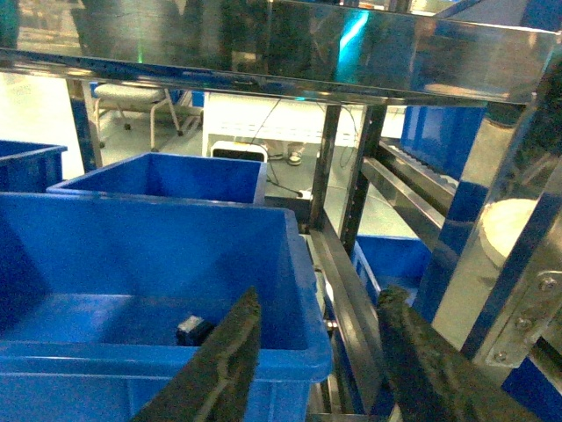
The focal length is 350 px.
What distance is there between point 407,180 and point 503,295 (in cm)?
48.9

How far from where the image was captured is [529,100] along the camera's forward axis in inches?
7.87

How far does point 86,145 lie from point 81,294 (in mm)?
571

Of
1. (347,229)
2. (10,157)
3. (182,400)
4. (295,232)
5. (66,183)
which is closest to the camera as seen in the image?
(182,400)

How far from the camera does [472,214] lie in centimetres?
24.6

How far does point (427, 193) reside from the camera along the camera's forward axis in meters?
0.678

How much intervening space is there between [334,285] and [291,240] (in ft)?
1.034

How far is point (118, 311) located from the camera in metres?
0.540

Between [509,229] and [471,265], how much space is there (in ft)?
0.119

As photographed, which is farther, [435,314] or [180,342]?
[180,342]

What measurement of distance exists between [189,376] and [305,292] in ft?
0.873

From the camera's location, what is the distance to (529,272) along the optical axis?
12.34 inches

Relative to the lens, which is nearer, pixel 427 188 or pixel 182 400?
pixel 182 400

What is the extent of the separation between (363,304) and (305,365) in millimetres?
393

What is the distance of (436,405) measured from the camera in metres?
0.065

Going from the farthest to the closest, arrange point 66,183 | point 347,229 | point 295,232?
point 347,229
point 66,183
point 295,232

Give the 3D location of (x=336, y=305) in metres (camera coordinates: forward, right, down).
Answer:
(0.652, 0.091, 0.162)

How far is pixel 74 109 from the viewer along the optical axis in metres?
0.912

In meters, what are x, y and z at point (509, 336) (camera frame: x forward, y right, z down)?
(0.354, 0.225, 0.120)

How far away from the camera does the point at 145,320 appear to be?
1.736 feet

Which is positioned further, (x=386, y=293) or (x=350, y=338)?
(x=350, y=338)

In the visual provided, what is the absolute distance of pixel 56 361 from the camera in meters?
0.220

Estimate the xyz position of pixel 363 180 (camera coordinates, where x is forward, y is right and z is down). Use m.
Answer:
(1.000, 0.214, -0.107)
